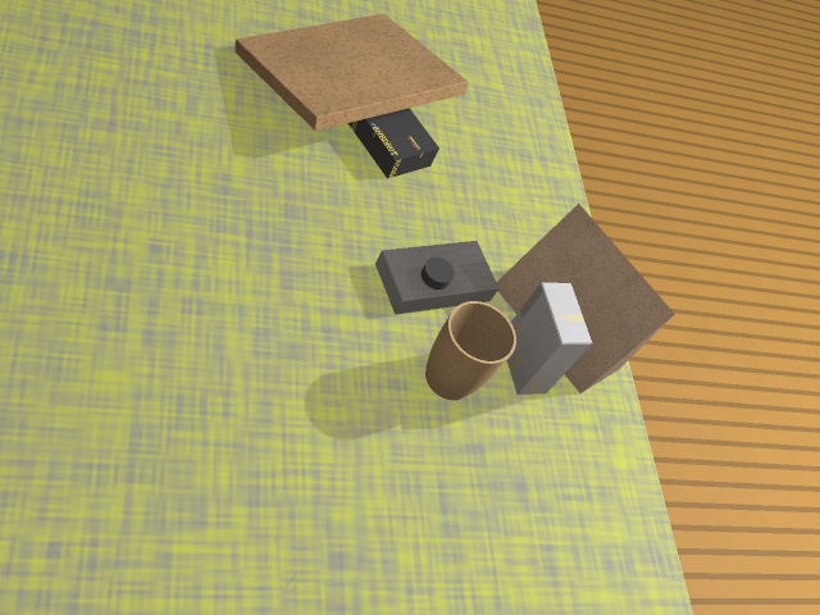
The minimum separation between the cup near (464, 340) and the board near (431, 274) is 0.034 m.
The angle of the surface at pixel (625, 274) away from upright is 30 degrees.
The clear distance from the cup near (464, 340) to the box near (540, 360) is 0.025 m.
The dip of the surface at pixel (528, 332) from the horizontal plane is 90 degrees.
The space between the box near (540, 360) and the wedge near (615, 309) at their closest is 0.005 m.
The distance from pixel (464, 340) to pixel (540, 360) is 0.053 m.
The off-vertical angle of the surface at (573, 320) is 90 degrees.
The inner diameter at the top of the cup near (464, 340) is 0.043 m.
